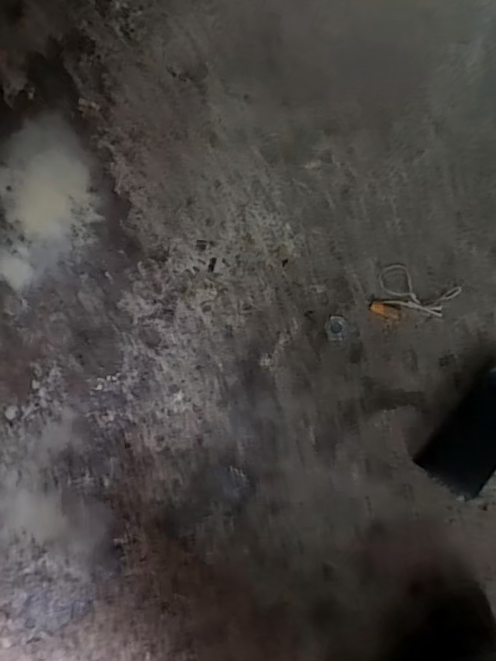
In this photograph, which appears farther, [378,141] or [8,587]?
[8,587]

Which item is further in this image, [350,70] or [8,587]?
[8,587]

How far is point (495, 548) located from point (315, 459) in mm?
209

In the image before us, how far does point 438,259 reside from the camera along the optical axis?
512mm

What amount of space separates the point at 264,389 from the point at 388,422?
132mm

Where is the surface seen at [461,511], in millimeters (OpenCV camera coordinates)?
(222, 189, 534)

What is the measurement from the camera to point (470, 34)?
1.654 ft

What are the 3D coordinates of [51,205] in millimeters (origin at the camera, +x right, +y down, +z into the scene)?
(-209, -134, 546)

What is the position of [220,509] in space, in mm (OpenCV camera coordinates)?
(-30, 193, 550)

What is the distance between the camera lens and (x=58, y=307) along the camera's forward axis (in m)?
0.55

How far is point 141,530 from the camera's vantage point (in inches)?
21.89

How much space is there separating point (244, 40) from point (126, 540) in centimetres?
54.1

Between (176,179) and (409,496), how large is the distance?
0.41 metres

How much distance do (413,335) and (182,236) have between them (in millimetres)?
259

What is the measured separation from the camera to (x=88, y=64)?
534mm

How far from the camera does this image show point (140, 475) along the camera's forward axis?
55.3 cm

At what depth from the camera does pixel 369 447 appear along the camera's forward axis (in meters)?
0.53

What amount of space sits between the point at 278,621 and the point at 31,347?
399 millimetres

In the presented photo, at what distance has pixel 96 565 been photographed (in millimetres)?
565

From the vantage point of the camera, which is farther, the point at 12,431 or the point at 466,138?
the point at 12,431

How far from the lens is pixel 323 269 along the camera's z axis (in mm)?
528
